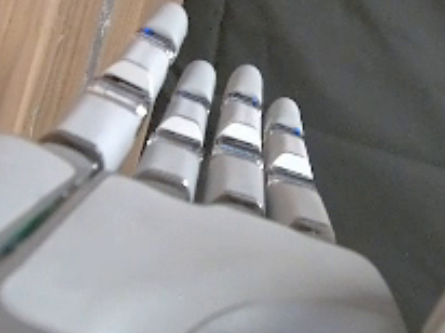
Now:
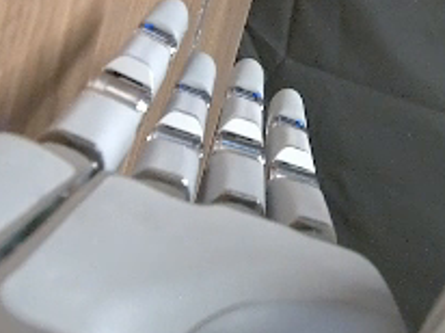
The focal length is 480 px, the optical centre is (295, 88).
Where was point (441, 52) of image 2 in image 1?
[371, 87]
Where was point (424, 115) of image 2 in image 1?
[354, 151]
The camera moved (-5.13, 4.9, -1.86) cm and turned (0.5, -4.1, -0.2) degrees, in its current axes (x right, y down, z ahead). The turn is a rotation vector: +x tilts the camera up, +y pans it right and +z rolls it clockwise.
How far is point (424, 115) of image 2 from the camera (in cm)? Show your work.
Match in image 1: (354, 151)
Lens distortion: small, but non-square pixels can throw off triangulation
Depth by eye ~ 64.7 cm
